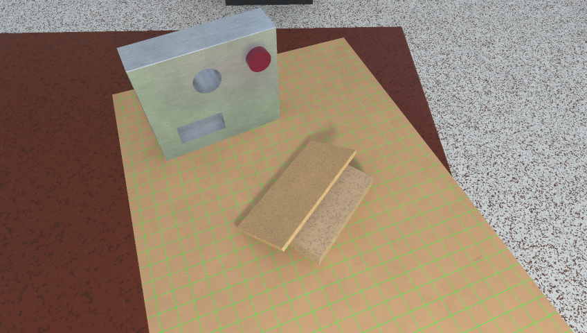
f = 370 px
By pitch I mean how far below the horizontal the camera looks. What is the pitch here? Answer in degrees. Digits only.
54
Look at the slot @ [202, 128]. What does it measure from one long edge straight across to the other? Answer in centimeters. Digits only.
3
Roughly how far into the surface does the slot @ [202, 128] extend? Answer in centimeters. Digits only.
2
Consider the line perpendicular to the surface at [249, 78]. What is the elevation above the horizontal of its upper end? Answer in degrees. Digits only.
0
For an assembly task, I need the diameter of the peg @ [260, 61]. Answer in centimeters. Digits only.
3
